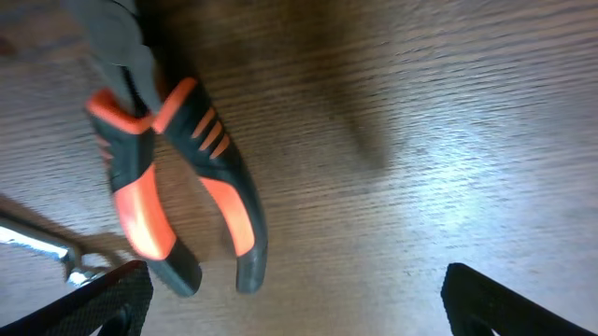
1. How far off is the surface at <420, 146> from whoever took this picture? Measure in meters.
About 0.110 m.
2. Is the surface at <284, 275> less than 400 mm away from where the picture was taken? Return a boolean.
true
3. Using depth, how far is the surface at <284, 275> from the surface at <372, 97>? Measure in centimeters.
9.5 cm
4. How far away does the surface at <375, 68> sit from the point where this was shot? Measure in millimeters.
Roughly 96 mm.
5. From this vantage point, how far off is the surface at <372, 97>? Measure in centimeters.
It's about 10.1 cm away.
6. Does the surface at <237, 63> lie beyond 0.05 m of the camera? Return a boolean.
true
